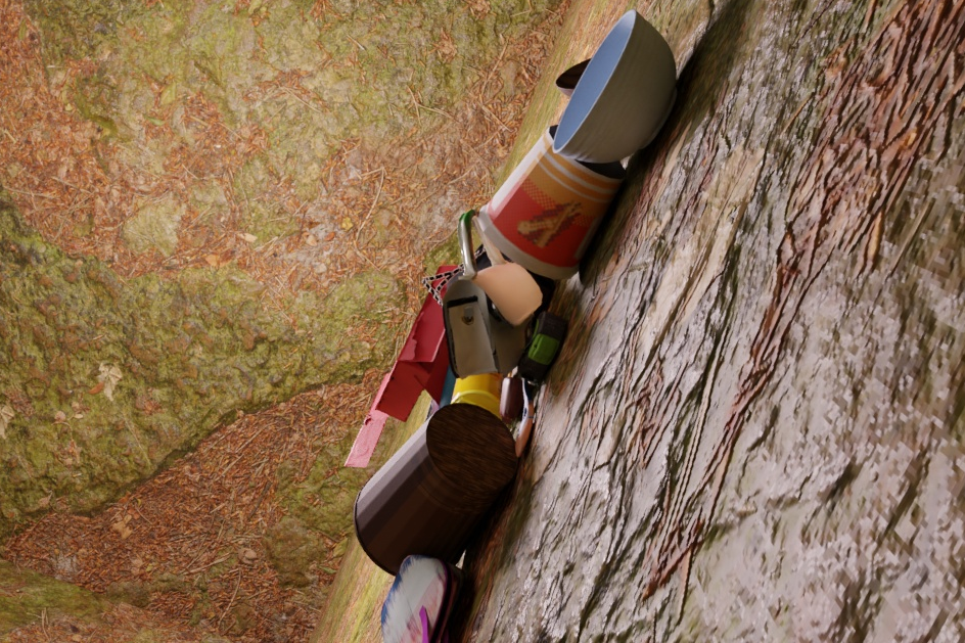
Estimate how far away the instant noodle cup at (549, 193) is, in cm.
99.1
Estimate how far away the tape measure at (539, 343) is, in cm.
97.1
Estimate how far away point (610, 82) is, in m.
0.853
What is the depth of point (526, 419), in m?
0.947
